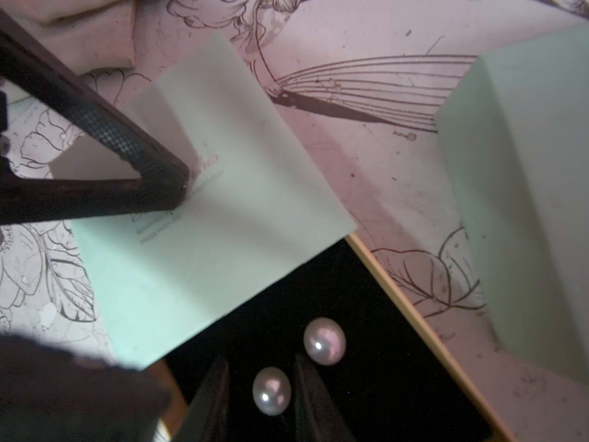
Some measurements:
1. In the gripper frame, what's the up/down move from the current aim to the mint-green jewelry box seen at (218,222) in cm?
up 4.8
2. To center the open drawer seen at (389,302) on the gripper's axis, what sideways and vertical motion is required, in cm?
right 4.4, then up 2.6
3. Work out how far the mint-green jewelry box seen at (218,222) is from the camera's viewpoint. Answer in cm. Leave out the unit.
9.1
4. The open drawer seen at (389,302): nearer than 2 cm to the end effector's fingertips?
No.
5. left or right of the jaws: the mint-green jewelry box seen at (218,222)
left
